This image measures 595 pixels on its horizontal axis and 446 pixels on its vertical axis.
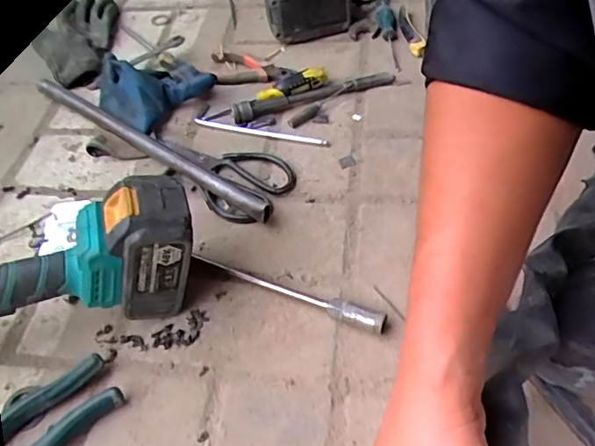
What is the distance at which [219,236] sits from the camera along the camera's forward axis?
20.86 inches

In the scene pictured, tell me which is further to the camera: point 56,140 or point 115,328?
point 56,140

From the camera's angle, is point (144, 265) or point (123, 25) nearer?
point (144, 265)

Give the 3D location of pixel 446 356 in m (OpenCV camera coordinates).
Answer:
(0.073, 0.066, 0.258)

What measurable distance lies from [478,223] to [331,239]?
0.844ft

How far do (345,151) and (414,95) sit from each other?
0.458 ft

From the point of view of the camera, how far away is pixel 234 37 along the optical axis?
78.1 centimetres

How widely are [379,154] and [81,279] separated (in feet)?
1.114

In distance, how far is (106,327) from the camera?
46.9 centimetres

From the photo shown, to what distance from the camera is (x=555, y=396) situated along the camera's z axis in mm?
383

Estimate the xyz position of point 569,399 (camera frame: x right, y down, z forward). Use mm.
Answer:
(200, 129, 384)

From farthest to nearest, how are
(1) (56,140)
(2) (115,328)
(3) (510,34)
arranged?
(1) (56,140) → (2) (115,328) → (3) (510,34)

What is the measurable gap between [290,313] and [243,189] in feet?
0.504

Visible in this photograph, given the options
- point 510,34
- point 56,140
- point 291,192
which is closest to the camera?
point 510,34

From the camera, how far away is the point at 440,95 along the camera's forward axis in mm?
290

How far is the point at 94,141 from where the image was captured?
599 millimetres

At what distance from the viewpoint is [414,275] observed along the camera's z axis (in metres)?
0.277

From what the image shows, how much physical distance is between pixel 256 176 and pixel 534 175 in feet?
1.173

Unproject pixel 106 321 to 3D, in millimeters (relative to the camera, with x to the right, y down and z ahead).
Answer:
(-173, 89, 473)

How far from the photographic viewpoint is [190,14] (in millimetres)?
819

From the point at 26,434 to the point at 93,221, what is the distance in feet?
0.580

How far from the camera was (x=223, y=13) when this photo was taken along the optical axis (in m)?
0.834

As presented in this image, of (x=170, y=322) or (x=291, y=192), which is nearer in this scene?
(x=170, y=322)
